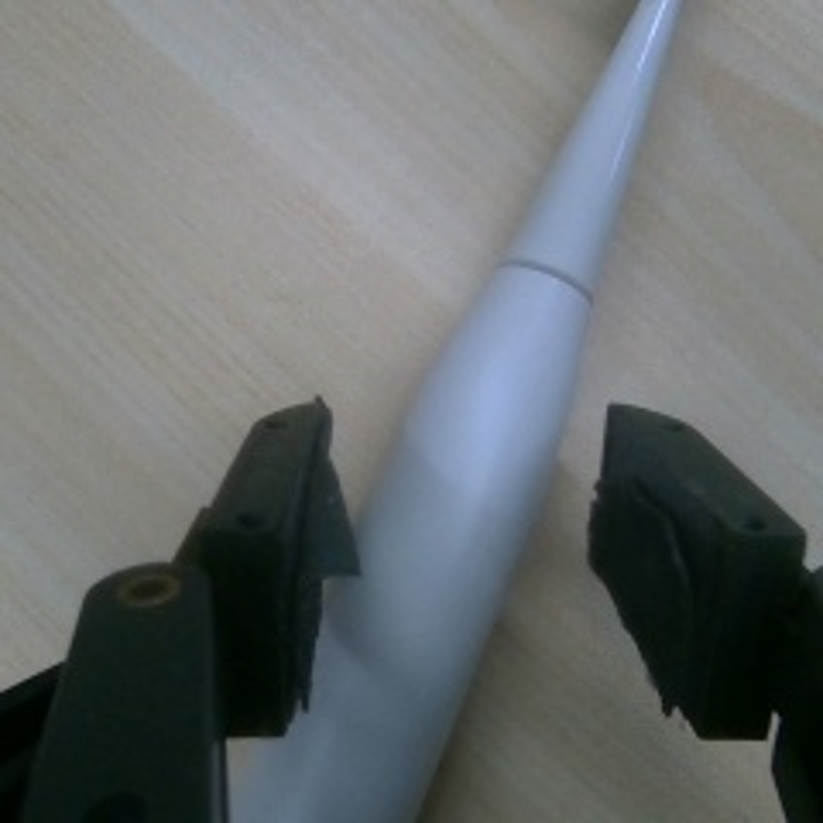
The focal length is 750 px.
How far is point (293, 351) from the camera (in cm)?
13.2
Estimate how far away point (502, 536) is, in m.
0.111
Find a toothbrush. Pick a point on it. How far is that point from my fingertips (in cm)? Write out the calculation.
Where the fingertips would meet: pixel (454, 468), depth ≈ 11.2 cm
Toothbrush: pixel (344, 773), depth ≈ 9.4 cm
Forward = object depth − fingertip depth = 9.4 − 11.2 = -1.8 cm
Right of the fingertips ≈ -1.5 cm
Down from the fingertips ≈ 3.8 cm
Total distance = √(forward² + right² + down²) = √((-1.8)² + (-1.5)² + 3.8²) = 4.5 cm
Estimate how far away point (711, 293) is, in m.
0.133
